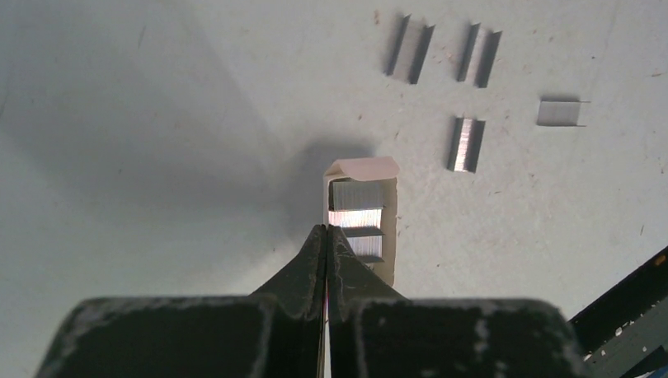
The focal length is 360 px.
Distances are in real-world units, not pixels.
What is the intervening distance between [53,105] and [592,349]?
0.33m

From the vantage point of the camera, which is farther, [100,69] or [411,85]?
[411,85]

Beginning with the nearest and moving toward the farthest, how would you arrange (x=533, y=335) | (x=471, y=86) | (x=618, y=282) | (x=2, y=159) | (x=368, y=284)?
(x=533, y=335)
(x=368, y=284)
(x=2, y=159)
(x=471, y=86)
(x=618, y=282)

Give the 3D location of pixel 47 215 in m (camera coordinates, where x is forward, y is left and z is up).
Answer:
(0.136, 0.112, -0.010)

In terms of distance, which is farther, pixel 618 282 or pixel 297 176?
pixel 618 282

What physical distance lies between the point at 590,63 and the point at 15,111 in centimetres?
25.8

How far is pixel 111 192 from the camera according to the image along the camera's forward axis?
14.0cm

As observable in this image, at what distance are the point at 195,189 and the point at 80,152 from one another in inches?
1.72

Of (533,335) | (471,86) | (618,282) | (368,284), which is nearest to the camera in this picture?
(533,335)

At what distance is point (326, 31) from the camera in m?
0.15

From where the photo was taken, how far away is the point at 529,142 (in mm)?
186

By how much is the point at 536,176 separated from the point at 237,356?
0.20 metres

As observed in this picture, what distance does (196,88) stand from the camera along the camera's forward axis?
139 millimetres

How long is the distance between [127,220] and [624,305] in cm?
30.6

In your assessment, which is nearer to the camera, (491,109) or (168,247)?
(168,247)

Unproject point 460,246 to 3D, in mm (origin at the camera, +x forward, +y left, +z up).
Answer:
(191, -68, -31)

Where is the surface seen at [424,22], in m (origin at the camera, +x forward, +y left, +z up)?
(0.156, -0.040, 0.074)

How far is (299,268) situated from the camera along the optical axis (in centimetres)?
9.4

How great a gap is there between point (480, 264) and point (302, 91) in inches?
5.32

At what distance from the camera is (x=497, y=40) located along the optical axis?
0.17 metres

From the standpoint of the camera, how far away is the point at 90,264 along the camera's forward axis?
0.14 metres

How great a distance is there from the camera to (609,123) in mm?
197

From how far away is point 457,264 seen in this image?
0.19 meters
